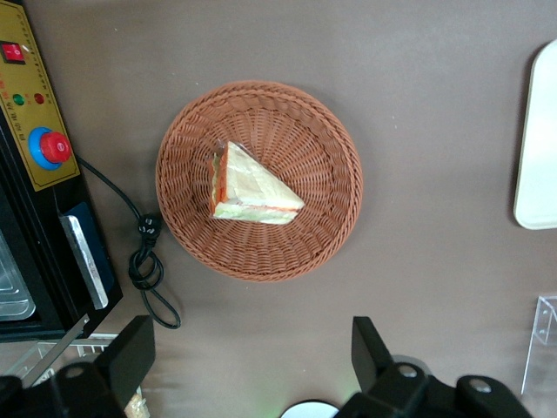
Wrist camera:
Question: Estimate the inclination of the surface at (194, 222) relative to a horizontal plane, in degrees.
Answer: 58

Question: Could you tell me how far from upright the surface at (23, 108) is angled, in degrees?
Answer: 4

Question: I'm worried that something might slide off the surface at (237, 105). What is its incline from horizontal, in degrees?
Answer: 59

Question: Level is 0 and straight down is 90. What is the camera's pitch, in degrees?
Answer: 70

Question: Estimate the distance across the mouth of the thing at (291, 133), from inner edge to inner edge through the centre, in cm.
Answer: 27.3

